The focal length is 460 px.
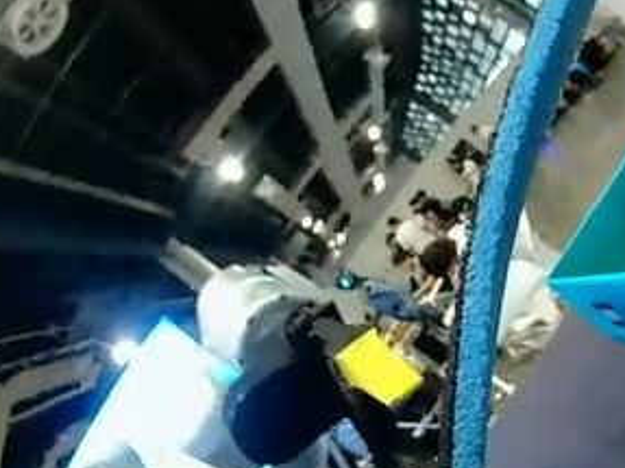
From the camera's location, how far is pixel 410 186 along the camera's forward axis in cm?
745.3

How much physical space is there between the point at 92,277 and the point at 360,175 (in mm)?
4665

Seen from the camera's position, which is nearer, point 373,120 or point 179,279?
point 179,279

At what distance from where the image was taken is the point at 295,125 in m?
7.648

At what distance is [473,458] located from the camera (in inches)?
2.73

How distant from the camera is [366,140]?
8.045 meters

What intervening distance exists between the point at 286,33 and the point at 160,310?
4415 millimetres

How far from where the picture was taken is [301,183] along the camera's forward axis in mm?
8244

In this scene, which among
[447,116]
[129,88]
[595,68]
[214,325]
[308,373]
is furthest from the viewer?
[447,116]

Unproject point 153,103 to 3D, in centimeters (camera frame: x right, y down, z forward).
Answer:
(-208.0, -167.5, 541.0)

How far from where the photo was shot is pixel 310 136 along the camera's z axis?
26.392 ft

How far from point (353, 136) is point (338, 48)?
65.17 inches

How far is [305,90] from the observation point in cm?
733.4

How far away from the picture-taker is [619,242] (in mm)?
575

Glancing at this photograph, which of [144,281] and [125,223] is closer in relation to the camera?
[125,223]

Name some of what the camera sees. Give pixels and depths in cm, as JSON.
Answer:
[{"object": "insole", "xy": [504, 238], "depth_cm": 7.0}]

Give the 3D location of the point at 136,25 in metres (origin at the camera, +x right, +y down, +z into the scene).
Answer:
(-2.119, -2.346, 4.489)

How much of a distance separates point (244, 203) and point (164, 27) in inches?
132.30
